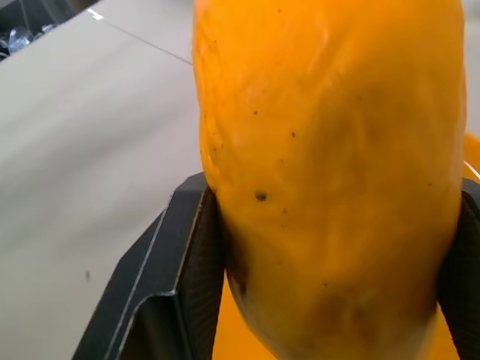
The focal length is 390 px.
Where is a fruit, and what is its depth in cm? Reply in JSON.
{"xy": [328, 149], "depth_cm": 5.7}
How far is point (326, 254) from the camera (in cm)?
6.1
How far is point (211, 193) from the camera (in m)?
0.074
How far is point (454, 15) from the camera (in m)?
0.062
